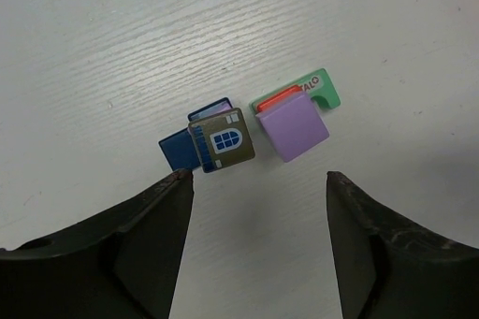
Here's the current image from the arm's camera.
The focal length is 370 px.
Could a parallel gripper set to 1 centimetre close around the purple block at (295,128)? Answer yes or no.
no
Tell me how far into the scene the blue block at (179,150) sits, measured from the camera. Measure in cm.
27.0 centimetres
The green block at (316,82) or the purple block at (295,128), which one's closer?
the purple block
